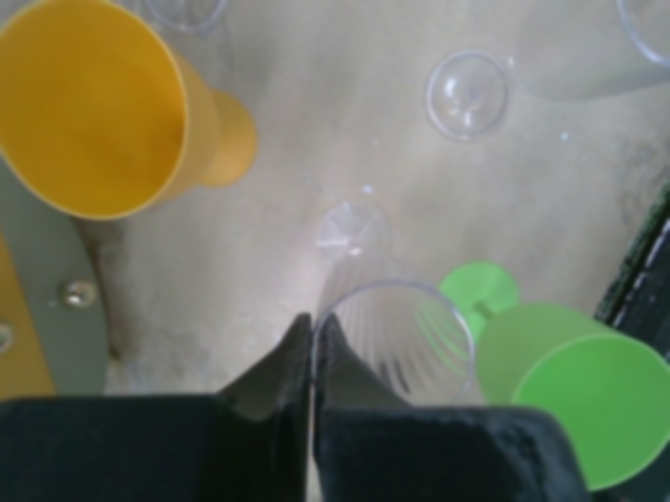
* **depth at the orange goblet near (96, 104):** 204 mm
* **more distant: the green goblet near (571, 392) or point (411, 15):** point (411, 15)
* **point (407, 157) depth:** 328 mm
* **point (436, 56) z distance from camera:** 313 mm
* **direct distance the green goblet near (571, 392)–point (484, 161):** 183 mm
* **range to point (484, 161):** 330 mm
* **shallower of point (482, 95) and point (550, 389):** point (550, 389)
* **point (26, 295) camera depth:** 247 mm
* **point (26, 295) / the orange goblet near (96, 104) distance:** 129 mm
